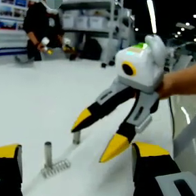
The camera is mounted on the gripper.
**Question:** Say whether the person at 45,26 sits closer to the lens than the surface at 125,135 does. (Y/N)
**Answer:** N

**Question:** I'd like the distance from the camera to the surface at 94,73.
**Answer:** Roughly 106.3 centimetres

**Question:** Depth estimate for the surface at 45,69, please.
**Answer:** Roughly 97.9 centimetres

**Question:** Distance of the surface at 179,161 from camera < 51 centimetres? (Y/N)
**Answer:** Y

**Question:** How far is it from the person at 45,26 over to the surface at 125,135?
**Answer:** Roughly 146.0 centimetres

**Question:** farther from camera: the surface at 181,43 than the surface at 123,83? (Y/N)
**Answer:** Y

